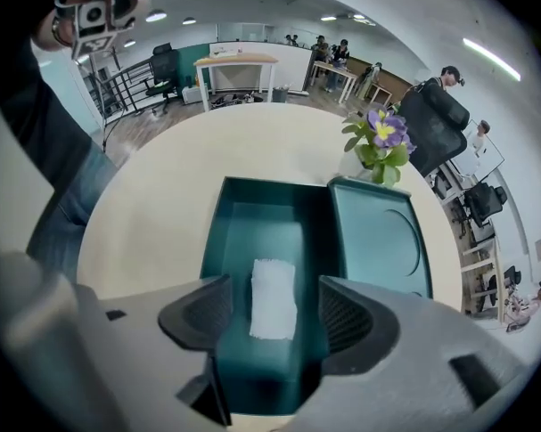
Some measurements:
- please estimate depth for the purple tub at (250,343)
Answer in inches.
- I'd need a view that shows the purple tub, and this one doesn't.
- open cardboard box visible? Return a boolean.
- false
